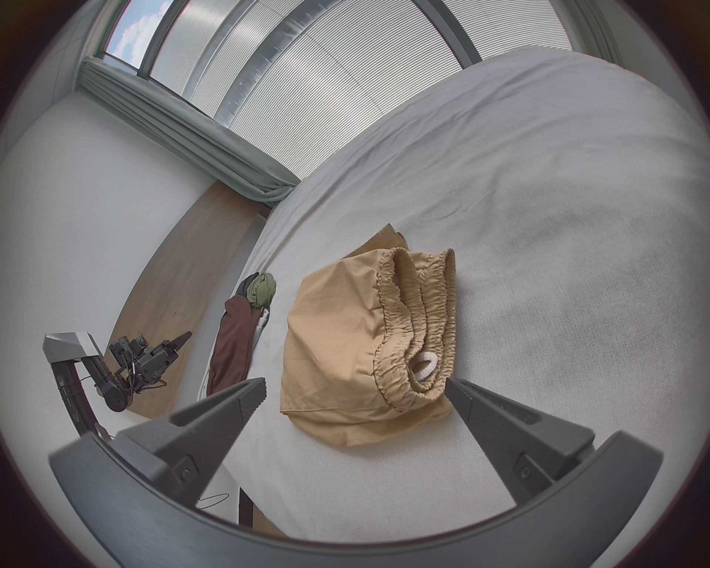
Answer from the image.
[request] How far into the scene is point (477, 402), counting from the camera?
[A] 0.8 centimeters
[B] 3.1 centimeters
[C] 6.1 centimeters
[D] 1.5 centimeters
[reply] C
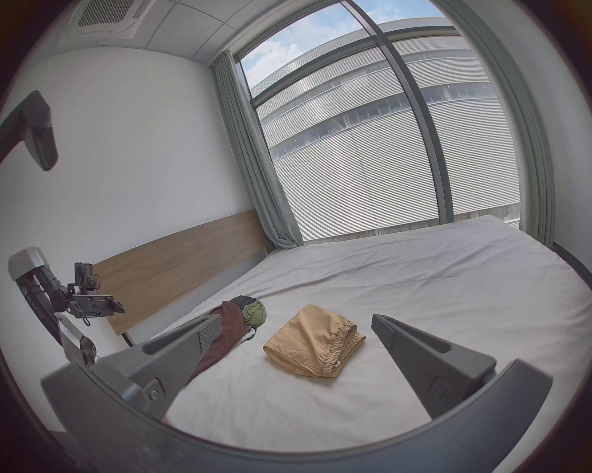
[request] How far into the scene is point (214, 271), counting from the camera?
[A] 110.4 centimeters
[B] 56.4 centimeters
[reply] A
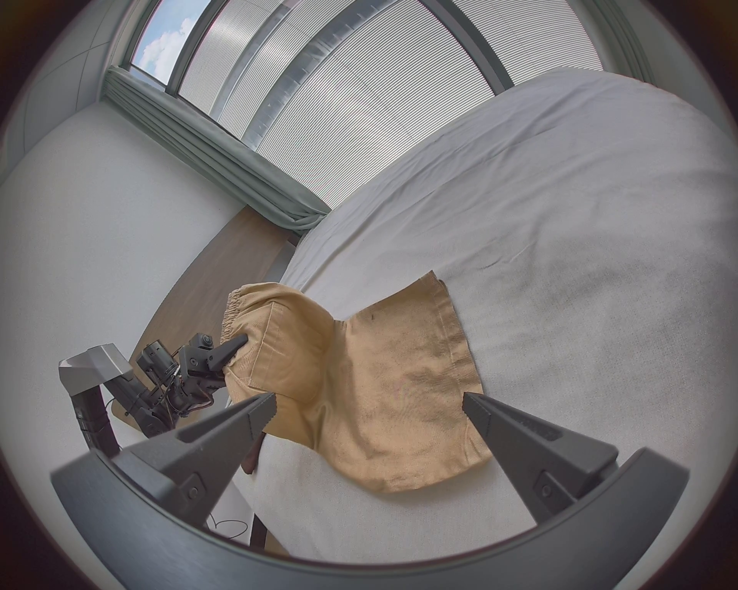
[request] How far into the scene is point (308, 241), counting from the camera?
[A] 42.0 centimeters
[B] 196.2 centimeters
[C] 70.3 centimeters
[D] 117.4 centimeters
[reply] D
